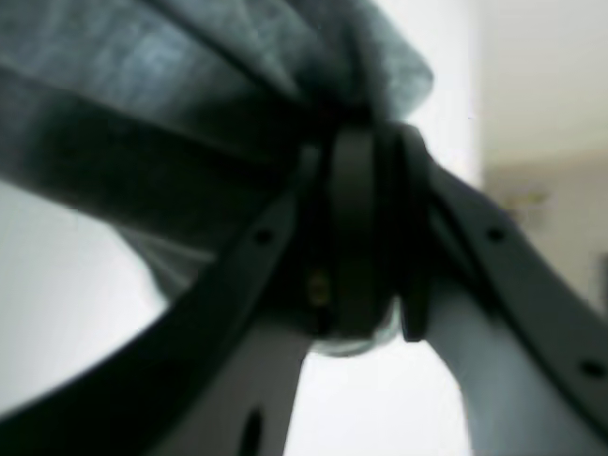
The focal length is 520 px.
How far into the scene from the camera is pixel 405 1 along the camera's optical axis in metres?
0.574

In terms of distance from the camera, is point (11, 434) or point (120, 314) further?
point (120, 314)

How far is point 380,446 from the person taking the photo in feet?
1.555

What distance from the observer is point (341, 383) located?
0.454 metres

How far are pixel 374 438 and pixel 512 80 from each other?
2.420 feet

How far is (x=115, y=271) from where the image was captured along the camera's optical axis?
13.99 inches

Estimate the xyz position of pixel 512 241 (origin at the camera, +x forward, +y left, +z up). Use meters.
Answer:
(0.079, -0.034, -0.002)

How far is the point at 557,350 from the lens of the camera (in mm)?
59

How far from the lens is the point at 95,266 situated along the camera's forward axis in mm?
348

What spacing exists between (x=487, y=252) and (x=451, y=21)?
63.1 centimetres

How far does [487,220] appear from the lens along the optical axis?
0.084 meters

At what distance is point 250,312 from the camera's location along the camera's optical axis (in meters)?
0.072

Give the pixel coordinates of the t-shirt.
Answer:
(59,37)

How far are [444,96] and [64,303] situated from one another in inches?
17.80

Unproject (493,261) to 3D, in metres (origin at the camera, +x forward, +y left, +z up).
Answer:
(0.075, -0.029, -0.005)

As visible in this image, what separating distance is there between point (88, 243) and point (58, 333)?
55 mm
